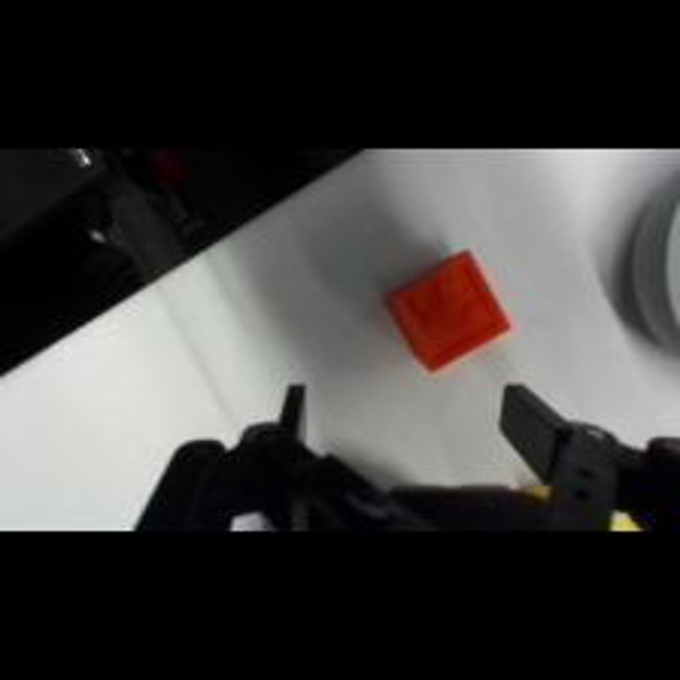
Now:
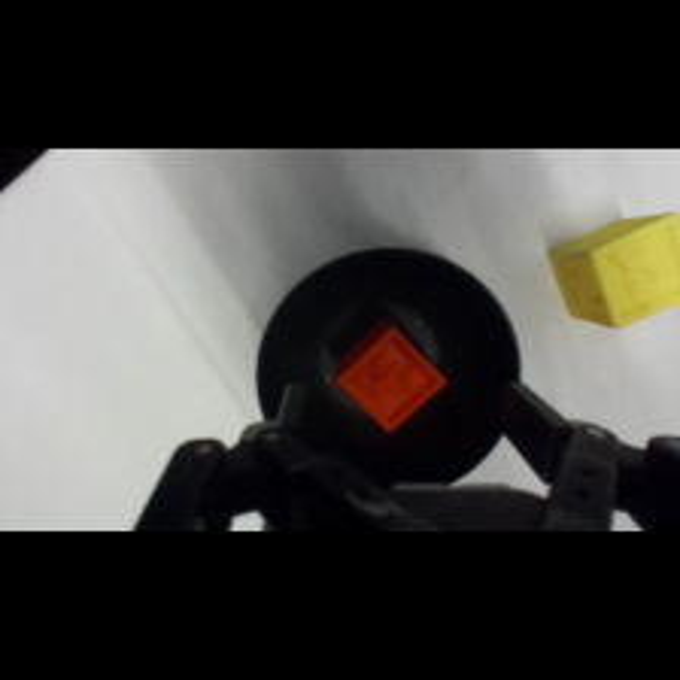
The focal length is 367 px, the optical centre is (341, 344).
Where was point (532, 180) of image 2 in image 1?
hidden
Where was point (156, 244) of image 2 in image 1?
[137, 443]
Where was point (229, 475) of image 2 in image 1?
on the gripper
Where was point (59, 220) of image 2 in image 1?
[45, 411]
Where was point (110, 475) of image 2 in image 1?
out of view
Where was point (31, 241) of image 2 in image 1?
[16, 428]
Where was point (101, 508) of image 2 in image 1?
out of view
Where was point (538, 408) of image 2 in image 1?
on the gripper
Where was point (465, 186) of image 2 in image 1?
[443, 423]
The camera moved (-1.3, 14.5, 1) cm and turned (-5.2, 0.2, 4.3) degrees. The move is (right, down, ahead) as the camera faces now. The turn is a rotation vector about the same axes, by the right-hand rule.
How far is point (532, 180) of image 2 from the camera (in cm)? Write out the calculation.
In image 1: hidden, so can't triangulate
Depth ≈ 26.8 cm
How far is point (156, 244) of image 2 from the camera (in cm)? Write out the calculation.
In image 1: (137, 443)
Lens distortion: small
With the camera's turn undone = (137, 443) rotated by (5.2, -0.2, -4.3) degrees = (146, 423)
Disparity in y = 423 - 244 = 179 px
Pixels from centre = 423 - 344 = 79 px
Depth = (focal length × move down - pixels from centre × move ahead) / disparity = (367 × 14.5 - 79 × 1) / 179 = (5321.5 - 79) / 179 = 5242.5 / 179 = 29.3 cm
